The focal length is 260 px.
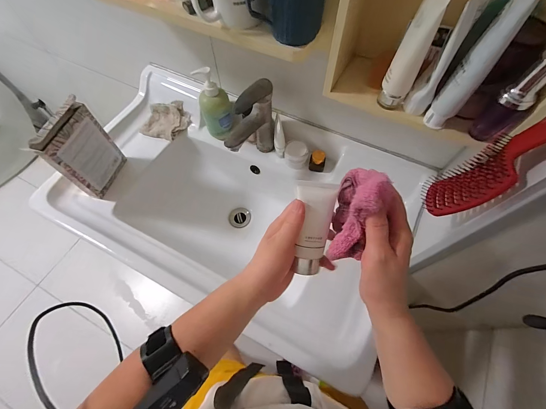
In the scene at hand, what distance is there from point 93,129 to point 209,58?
0.978 ft

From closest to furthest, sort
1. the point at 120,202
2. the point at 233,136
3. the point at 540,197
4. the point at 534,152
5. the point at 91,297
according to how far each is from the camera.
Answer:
the point at 540,197
the point at 534,152
the point at 233,136
the point at 120,202
the point at 91,297

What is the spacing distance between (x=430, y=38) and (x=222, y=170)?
58.8 cm

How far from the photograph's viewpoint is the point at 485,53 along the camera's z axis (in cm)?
26.1

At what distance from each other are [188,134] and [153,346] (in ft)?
1.835

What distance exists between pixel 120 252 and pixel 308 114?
0.533 metres

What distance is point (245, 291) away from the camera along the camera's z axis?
11.83 inches

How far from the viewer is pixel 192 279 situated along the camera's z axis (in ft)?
1.859

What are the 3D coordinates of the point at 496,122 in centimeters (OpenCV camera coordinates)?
(28.5, -10.5, 32.7)

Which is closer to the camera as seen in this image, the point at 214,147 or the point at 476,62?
the point at 476,62

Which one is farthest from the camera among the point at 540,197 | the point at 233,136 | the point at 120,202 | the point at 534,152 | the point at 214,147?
the point at 214,147

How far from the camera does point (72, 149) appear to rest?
51.9 cm

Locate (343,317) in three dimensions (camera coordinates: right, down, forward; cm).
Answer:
(13.3, 21.3, 49.0)

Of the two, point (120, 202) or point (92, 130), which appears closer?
point (92, 130)

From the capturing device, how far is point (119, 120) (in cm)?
70.9

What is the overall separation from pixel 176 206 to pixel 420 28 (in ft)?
2.139

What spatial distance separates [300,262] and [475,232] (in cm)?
22.9

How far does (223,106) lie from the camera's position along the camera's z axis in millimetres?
613

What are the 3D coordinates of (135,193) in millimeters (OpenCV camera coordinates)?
(-340, -27, 654)

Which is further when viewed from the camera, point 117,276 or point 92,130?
point 117,276

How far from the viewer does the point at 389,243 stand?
262 mm

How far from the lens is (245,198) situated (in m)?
0.799

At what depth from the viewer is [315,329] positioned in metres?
0.499
